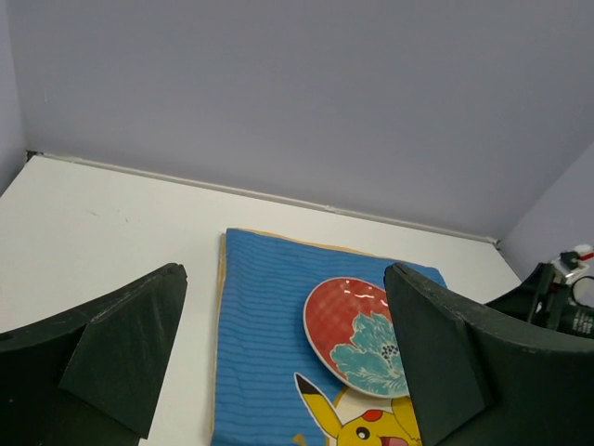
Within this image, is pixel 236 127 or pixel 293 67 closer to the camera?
pixel 293 67

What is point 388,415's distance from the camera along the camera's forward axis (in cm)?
48.8

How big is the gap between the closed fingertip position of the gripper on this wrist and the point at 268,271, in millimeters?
470

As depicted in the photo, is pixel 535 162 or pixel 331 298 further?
pixel 535 162

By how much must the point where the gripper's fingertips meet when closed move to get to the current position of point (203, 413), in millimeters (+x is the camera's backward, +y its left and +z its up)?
(-265, 104, -196)

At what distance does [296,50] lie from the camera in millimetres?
631

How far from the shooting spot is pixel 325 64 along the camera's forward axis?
65.4 centimetres

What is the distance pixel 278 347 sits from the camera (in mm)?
514

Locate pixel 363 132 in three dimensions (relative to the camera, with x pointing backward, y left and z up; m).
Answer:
(-0.756, -0.133, 0.199)

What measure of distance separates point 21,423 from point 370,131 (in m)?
0.76

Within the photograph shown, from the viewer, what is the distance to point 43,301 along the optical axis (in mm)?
448

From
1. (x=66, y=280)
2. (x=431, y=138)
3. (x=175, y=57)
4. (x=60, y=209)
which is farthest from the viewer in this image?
(x=431, y=138)

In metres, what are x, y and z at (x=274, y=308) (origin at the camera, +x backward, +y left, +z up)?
(-0.563, 0.039, -0.123)

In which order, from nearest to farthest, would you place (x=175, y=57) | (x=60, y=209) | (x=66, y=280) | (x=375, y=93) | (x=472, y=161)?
(x=66, y=280)
(x=60, y=209)
(x=175, y=57)
(x=375, y=93)
(x=472, y=161)

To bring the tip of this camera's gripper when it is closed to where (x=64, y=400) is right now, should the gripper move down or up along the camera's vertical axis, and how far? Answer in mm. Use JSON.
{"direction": "down", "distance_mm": 19}

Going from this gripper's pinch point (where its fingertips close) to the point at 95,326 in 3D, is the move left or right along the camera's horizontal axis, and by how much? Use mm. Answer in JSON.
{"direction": "left", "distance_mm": 43}

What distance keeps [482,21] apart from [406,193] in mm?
377

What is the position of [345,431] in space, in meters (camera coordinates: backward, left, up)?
(-0.451, -0.058, -0.254)

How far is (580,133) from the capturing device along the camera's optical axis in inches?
32.76

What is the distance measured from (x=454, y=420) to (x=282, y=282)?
529 millimetres

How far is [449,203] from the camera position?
918mm

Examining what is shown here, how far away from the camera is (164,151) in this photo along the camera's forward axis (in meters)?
0.72

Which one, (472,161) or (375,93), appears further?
(472,161)

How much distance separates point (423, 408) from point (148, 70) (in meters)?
0.67

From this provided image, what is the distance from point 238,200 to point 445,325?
68.9 cm

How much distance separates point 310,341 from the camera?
51.5cm

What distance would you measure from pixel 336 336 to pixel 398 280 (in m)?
0.45
